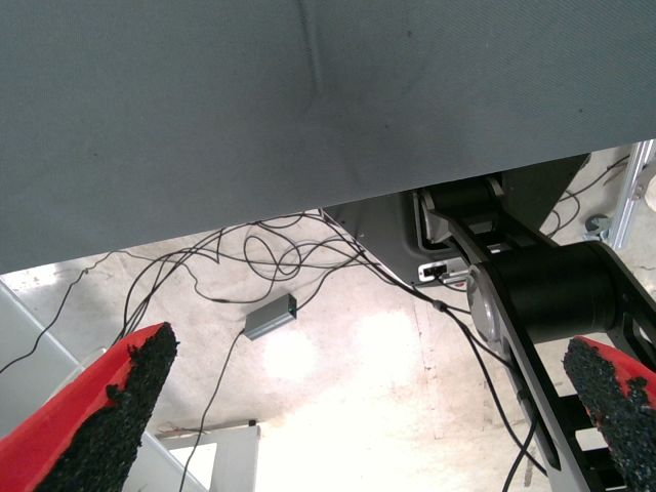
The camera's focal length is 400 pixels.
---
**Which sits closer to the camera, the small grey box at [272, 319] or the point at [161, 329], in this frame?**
point at [161, 329]

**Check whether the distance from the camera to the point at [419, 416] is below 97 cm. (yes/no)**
No.

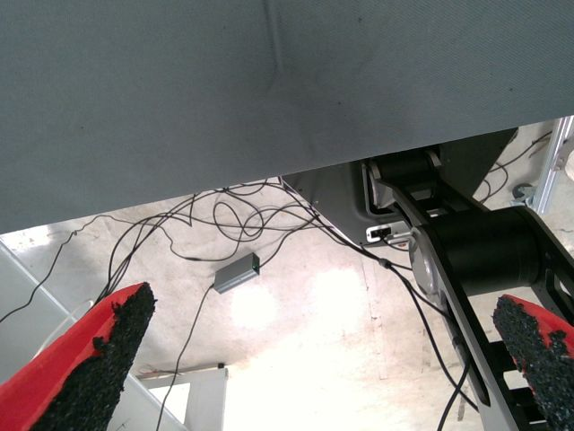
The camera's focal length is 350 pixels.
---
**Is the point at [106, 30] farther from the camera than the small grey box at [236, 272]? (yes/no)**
No.

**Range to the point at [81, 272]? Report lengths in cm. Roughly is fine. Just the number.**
138

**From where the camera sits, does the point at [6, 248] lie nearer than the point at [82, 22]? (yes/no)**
No.

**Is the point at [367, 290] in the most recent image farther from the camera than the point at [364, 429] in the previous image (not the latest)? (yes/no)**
No.

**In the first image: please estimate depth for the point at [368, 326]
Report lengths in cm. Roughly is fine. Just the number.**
140

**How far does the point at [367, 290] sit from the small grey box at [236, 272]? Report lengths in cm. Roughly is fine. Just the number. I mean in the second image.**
54

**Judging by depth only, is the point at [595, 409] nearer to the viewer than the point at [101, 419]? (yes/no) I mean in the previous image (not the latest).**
No.

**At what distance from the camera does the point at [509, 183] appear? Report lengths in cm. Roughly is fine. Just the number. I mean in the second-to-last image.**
83

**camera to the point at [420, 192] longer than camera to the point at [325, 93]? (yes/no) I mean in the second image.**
Yes.

